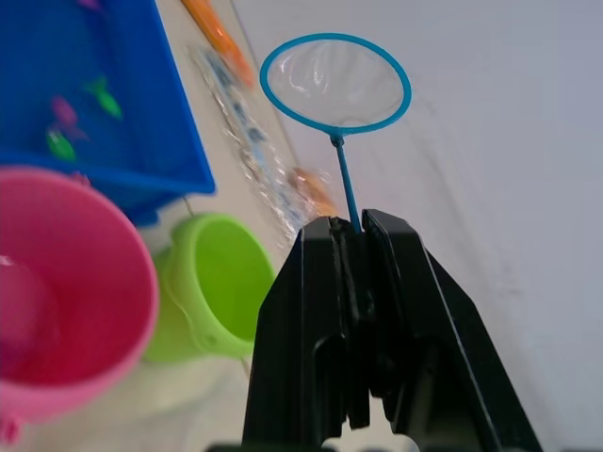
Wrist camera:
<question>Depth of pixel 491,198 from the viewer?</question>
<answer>630 millimetres</answer>
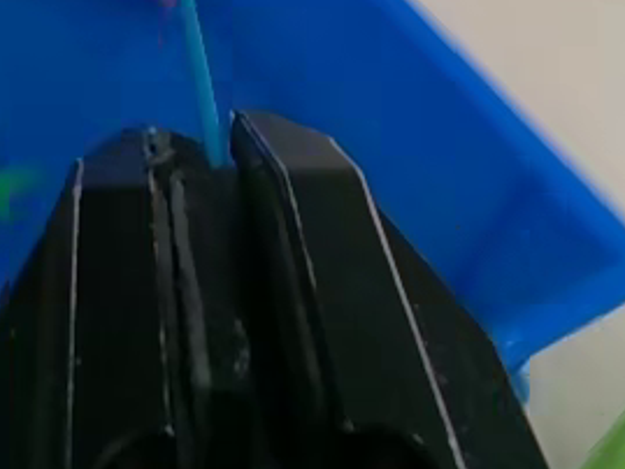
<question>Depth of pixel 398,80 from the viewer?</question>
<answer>277 millimetres</answer>
